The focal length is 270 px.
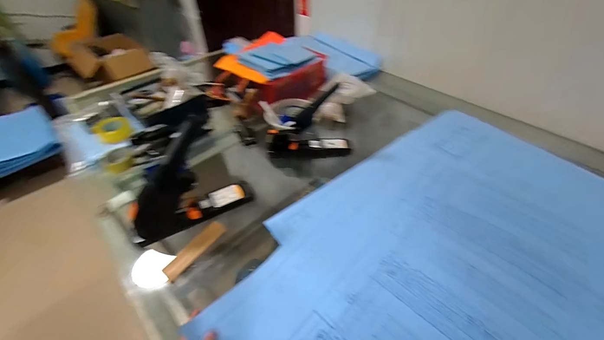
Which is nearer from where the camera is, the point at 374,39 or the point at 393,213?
the point at 393,213

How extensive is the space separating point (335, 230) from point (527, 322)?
1.405 feet

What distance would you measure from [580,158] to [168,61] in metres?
1.68

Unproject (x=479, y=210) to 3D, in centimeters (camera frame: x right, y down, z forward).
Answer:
(48.9, 11.0, 73.7)

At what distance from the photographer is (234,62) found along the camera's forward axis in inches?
43.50

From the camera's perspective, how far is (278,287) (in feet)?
2.04

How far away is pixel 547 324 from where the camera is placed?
1.749 ft

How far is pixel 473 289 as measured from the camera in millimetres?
595

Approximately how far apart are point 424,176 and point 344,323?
509 mm

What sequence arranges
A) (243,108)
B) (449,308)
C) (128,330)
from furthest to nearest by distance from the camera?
(128,330), (243,108), (449,308)

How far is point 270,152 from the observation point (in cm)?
94.5

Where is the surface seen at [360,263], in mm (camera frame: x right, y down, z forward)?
(140, 224, 644)

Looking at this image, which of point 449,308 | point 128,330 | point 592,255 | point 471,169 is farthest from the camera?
point 128,330

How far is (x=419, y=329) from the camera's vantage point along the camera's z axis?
0.54m

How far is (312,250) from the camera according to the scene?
674 millimetres

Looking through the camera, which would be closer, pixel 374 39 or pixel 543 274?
pixel 543 274

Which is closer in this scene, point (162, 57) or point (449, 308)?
point (449, 308)

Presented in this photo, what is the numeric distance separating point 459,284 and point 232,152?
1.68 m

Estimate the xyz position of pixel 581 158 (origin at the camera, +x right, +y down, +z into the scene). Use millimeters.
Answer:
(1047, -43, 1003)

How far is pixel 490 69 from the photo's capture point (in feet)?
3.77

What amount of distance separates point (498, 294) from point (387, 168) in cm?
44.2

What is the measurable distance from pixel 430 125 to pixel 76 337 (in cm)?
189.1

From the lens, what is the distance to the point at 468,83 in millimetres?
1240
